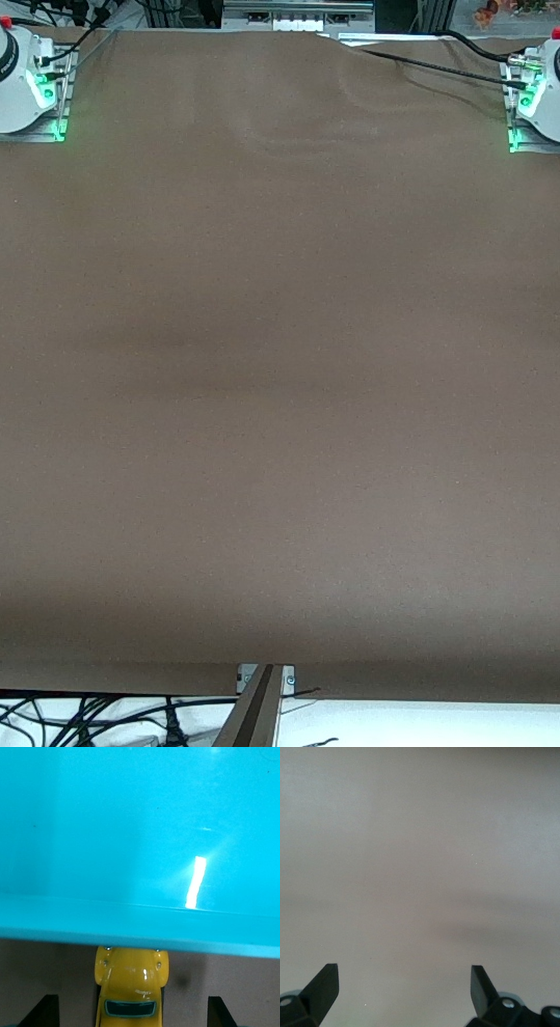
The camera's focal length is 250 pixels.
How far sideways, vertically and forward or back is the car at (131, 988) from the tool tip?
left by 0.0 centimeters, up by 1.6 centimeters, back by 1.7 centimeters
